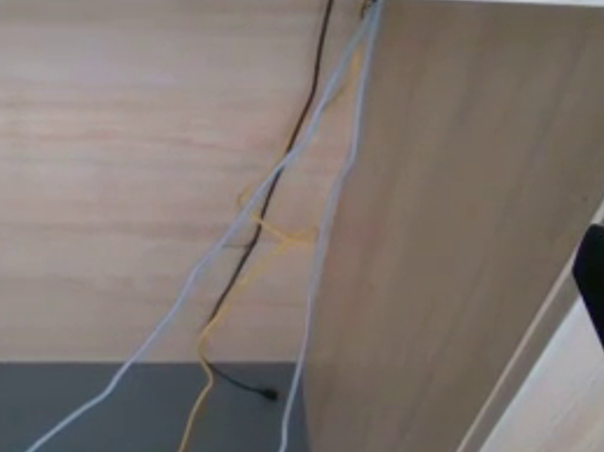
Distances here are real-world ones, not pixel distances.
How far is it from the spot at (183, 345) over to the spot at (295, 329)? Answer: Around 17.7 centimeters, point to point.
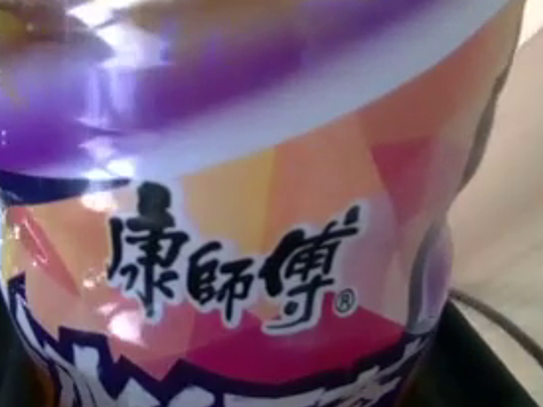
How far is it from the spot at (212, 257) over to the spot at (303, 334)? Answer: Around 1.4 centimeters, point to point.
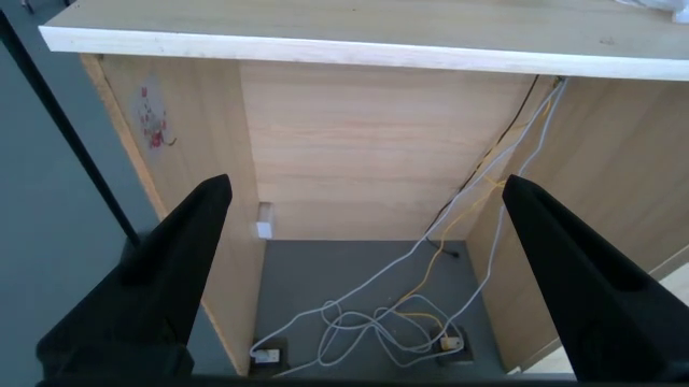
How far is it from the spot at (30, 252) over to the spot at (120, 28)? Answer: Around 133.4 centimeters, point to point.
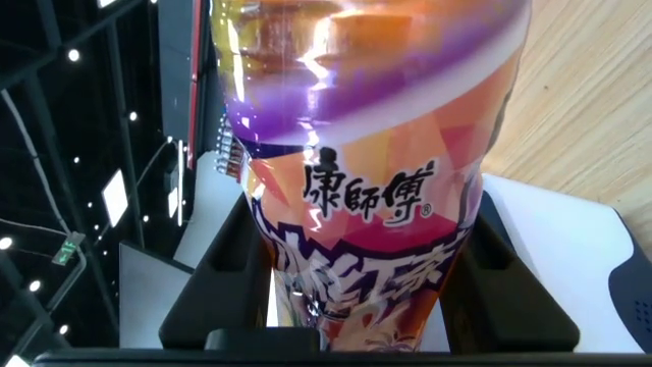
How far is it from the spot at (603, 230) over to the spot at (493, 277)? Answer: Around 9.0 centimeters, point to point.
